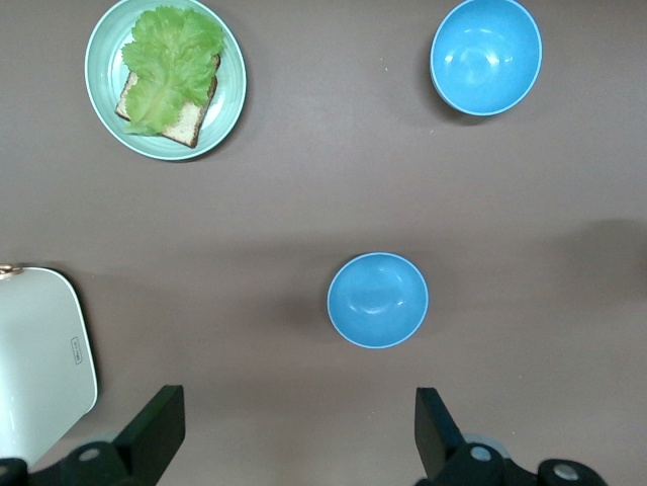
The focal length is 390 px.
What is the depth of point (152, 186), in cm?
53.1
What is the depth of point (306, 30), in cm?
49.7
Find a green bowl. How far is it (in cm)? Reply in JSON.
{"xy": [106, 71], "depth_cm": 48.6}
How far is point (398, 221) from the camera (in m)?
0.548
